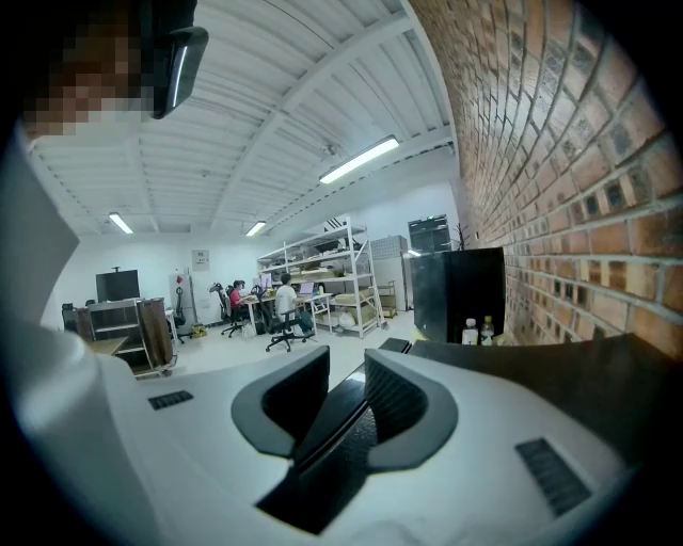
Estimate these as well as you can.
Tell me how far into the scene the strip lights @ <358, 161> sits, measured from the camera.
approx. 1.81 meters

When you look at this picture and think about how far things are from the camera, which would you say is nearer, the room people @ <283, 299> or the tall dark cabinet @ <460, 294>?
the tall dark cabinet

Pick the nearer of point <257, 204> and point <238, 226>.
point <257, 204>

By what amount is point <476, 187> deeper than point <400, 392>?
approx. 1.11 meters

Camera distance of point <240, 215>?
approx. 3.61 meters

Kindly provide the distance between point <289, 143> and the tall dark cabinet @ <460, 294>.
approx. 2.52 meters

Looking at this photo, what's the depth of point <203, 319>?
approx. 3.27 meters

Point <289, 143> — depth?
approx. 1.82 meters

